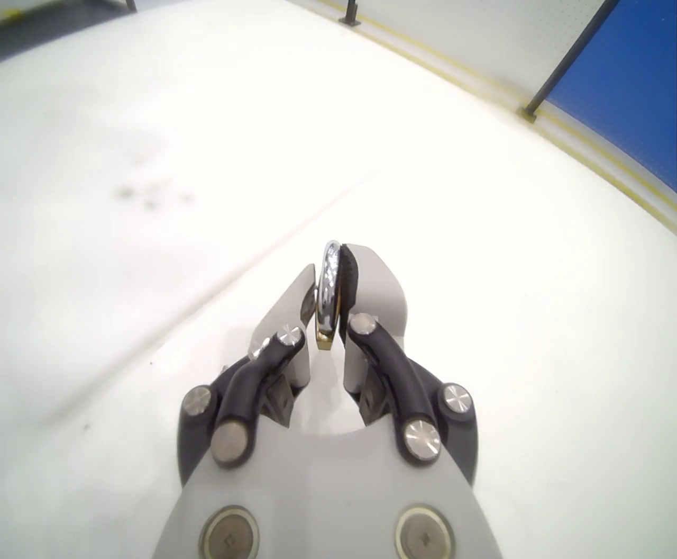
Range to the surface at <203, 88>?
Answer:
25.5 centimeters.
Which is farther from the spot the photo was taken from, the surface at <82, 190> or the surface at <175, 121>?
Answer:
The surface at <175, 121>.
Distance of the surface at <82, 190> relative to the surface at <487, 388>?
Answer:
32.3 centimeters.
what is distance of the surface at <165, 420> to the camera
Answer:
12.9 centimeters.
